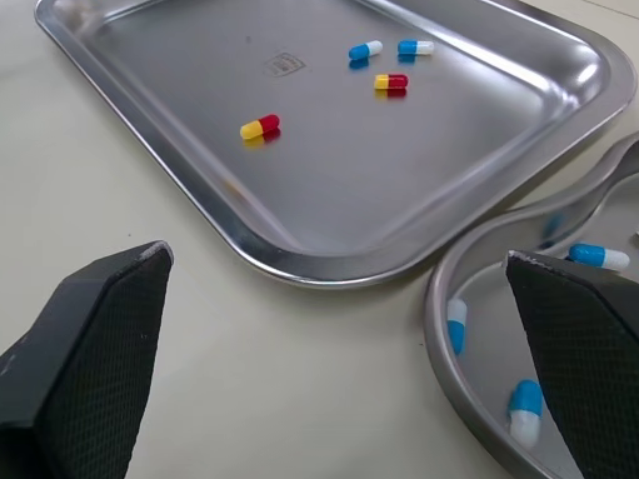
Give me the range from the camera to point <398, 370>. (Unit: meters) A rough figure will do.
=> Depth: 0.16 meters.
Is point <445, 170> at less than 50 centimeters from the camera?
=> Yes
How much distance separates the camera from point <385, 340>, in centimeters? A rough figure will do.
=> That's 17 centimeters.
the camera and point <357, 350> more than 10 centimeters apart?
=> Yes
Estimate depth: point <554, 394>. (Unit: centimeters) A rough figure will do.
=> Roughly 9 centimeters.
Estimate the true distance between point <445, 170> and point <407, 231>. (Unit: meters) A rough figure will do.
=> ~0.06 meters
